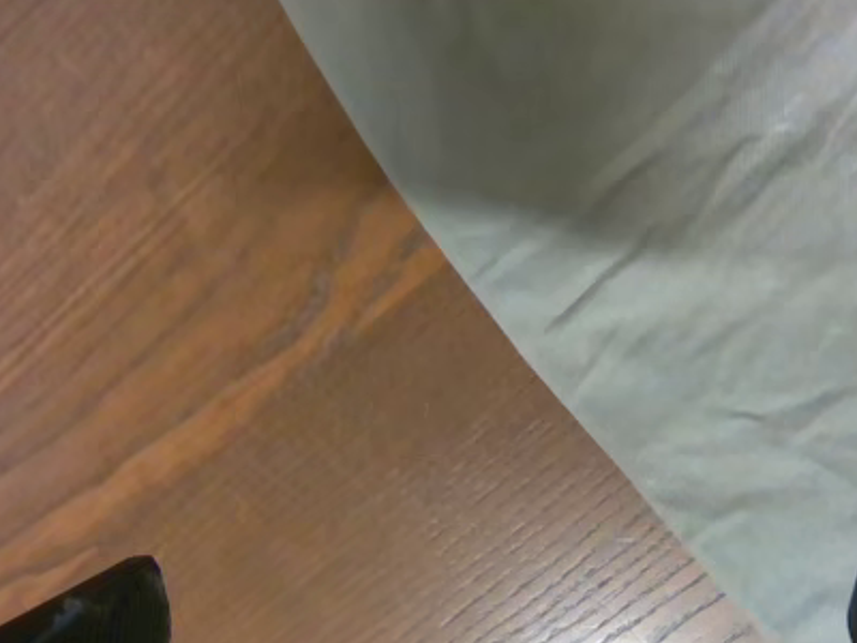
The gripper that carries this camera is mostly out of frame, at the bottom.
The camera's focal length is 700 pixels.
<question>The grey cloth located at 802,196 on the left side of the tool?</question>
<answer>No</answer>
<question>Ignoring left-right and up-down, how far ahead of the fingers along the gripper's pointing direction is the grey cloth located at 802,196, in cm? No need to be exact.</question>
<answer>14cm</answer>
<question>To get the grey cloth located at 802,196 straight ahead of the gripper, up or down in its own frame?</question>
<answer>Up</answer>
